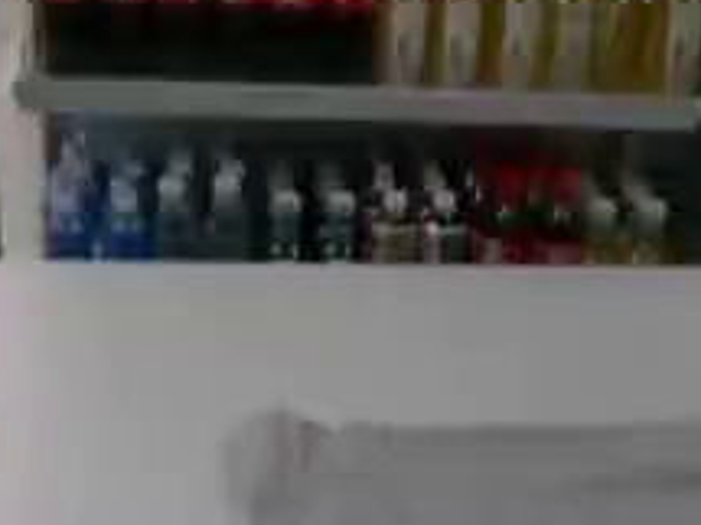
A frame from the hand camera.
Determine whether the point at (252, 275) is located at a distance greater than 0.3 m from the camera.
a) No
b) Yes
b)
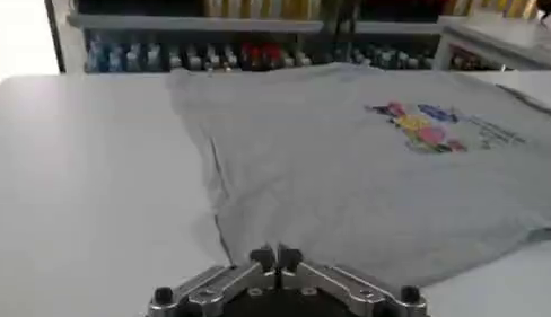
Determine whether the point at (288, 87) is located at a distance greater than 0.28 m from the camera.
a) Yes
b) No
a)
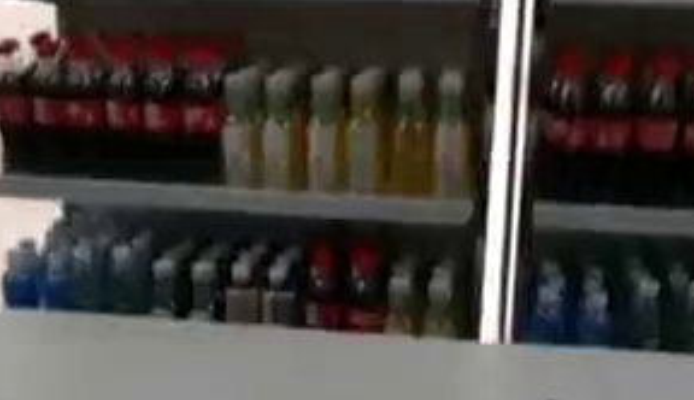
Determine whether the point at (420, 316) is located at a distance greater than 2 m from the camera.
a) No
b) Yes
a)
